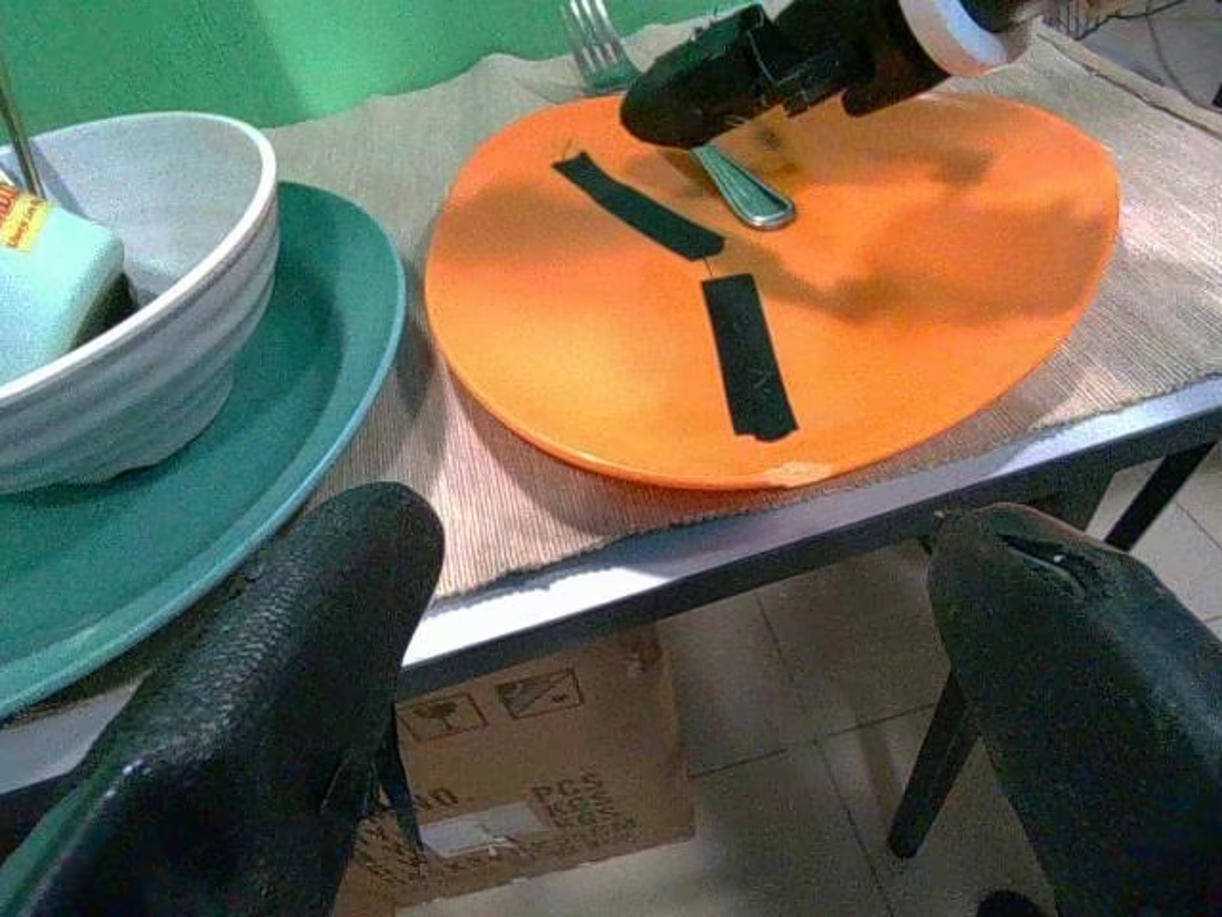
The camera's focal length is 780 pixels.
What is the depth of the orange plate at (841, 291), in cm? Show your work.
Actual size ≈ 20.0 cm
Edges: (426, 296), (1096, 288)
Size in pixels = √((1096 − 426)² + (296 − 288)²) = 670 px
Depth = focal length × actual size / size in pixels = 780 × 20.0 / 670 = 23.3 cm
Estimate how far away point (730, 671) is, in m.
0.84
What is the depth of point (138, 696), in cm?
6.1
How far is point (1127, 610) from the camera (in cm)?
6.9
